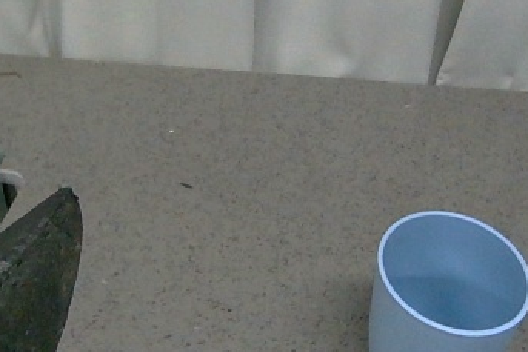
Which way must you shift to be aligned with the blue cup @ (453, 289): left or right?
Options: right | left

right

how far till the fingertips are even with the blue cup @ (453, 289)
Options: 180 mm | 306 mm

180 mm

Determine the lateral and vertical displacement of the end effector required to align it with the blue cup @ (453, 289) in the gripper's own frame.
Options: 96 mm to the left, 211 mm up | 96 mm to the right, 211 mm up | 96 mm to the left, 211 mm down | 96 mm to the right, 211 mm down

96 mm to the right, 211 mm down

